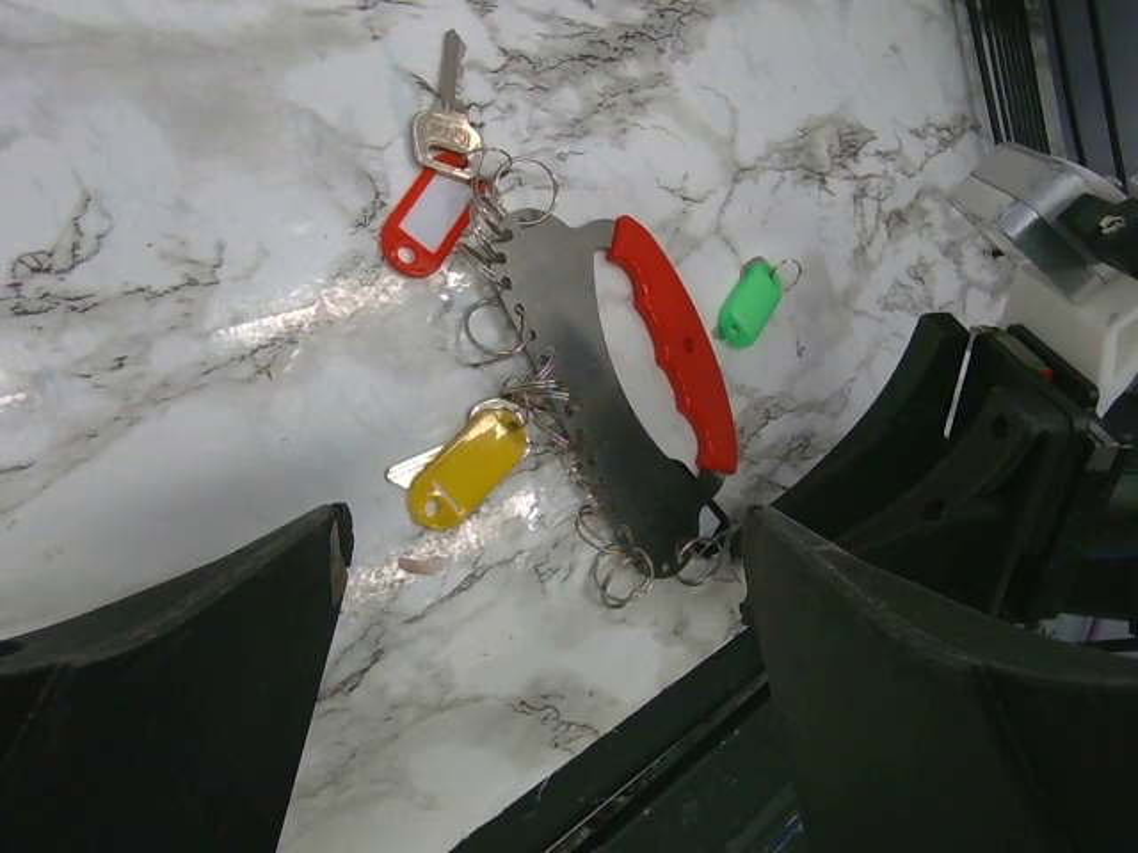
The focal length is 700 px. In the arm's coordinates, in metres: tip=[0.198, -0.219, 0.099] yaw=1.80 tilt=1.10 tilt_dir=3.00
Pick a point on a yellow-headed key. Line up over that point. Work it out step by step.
Yellow-headed key: pixel (468, 489)
Where the gripper would land: (390, 518)
Gap right in the image ≈ 0.025 m
Gap up in the image ≈ 0.009 m
Image right, in the arm's axes = (cos(yaw), sin(yaw)) = (cos(1.80), sin(1.80)) = (-0.227, 0.974)
Image up, in the arm's axes = (-sin(yaw), cos(yaw)) = (-0.974, -0.227)
Move = gap right × image right + gap up × image up = 0.025 × (-0.227, 0.974) + 0.009 × (-0.974, -0.227) = (-0.014, 0.022) m
New position = tip + move = (0.198, -0.219) + (-0.014, 0.022) = (0.184, -0.197) m
Distance to move = √((-0.014)² + 0.022²) = 0.026 m
Already lined up (within 0.02 m)? 0.026 ≥ 0.02, so no
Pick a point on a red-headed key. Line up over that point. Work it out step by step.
Red-headed key: pixel (427, 214)
Where the gripper would land: (390, 518)
Gap right in the image ≈ 0.008 m
Gap up in the image ≈ 0.101 m
Image right, in the arm's axes = (cos(yaw), sin(yaw)) = (cos(1.80), sin(1.80)) = (-0.227, 0.974)
Image up, in the arm's axes = (-sin(yaw), cos(yaw)) = (-0.974, -0.227)
Move = gap right × image right + gap up × image up = 0.008 × (-0.227, 0.974) + 0.101 × (-0.974, -0.227) = (-0.100, -0.015) m
New position = tip + move = (0.198, -0.219) + (-0.100, -0.015) = (0.098, -0.234) m
Distance to move = √((-0.100)² + (-0.015)²) = 0.101 m
Already lined up (within 0.02 m)? 0.101 ≥ 0.02, so no
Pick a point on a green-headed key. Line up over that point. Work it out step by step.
Green-headed key: pixel (751, 302)
Where the gripper would land: (390, 518)
Gap right in the image ≈ 0.164 m
Gap up in the image ≈ 0.096 m
Image right, in the arm's axes = (cos(yaw), sin(yaw)) = (cos(1.80), sin(1.80)) = (-0.227, 0.974)
Image up, in the arm's axes = (-sin(yaw), cos(yaw)) = (-0.974, -0.227)
Move = gap right × image right + gap up × image up = 0.164 × (-0.227, 0.974) + 0.096 × (-0.974, -0.227) = (-0.131, 0.138) m
New position = tip + move = (0.198, -0.219) + (-0.131, 0.138) = (0.067, -0.081) m
Distance to move = √((-0.131)² + 0.138²) = 0.190 m
Already lined up (within 0.02 m)? 0.190 ≥ 0.02, so no
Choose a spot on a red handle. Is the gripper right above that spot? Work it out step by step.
Red handle: pixel (667, 336)
Where the gripper would land: (390, 518)
Gap right in the image ≈ 0.113 m
Gap up in the image ≈ 0.073 m
Image right, in the arm's axes = (cos(yaw), sin(yaw)) = (cos(1.80), sin(1.80)) = (-0.227, 0.974)
Image up, in the arm's axes = (-sin(yaw), cos(yaw)) = (-0.974, -0.227)
Move = gap right × image right + gap up × image up = 0.113 × (-0.227, 0.974) + 0.073 × (-0.974, -0.227) = (-0.097, 0.093) m
New position = tip + move = (0.198, -0.219) + (-0.097, 0.093) = (0.101, -0.126) m
Distance to move = √((-0.097)² + 0.093²) = 0.134 m
Lined up (within 0.02 m)? 0.134 ≥ 0.02, so no
